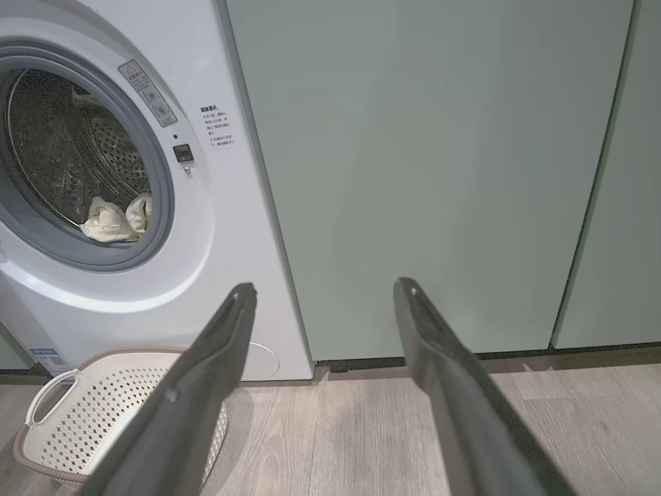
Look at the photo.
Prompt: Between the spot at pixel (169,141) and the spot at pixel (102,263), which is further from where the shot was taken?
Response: the spot at pixel (102,263)

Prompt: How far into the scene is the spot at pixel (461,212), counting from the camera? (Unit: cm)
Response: 44.2 cm

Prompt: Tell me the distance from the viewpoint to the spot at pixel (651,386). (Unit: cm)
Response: 57.2 cm

